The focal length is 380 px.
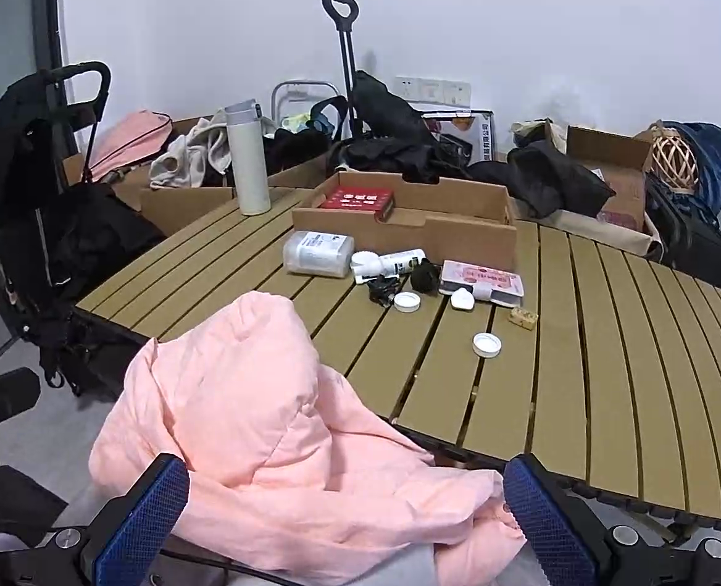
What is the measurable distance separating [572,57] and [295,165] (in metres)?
0.890

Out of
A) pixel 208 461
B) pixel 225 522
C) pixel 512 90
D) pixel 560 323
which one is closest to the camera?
pixel 225 522

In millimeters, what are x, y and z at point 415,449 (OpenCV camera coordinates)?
(45, 125, 285)

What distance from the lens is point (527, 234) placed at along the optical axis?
0.619 m

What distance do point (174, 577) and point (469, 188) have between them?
0.676m

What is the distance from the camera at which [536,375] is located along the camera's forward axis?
0.347 m

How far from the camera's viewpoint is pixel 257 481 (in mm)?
197

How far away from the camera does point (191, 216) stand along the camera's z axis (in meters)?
0.927

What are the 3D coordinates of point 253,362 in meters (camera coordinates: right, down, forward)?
(-0.071, 0.045, 0.241)

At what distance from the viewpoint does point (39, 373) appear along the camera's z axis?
1.007 metres

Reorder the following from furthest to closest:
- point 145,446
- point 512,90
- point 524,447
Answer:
1. point 512,90
2. point 524,447
3. point 145,446

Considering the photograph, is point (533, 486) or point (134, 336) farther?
point (134, 336)

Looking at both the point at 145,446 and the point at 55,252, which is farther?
the point at 55,252

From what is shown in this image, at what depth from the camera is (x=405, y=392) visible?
0.333 m

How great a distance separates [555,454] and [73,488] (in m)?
1.036

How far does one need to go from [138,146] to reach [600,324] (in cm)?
158.4

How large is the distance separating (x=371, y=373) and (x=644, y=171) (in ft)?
2.640

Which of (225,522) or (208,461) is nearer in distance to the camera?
(225,522)

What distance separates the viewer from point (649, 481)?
0.748 feet

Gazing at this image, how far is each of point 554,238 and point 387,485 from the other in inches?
21.95

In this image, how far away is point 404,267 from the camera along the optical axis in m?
0.487

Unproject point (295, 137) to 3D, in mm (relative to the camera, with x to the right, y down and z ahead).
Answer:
(-164, -415, 937)

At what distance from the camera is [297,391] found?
22.3 centimetres
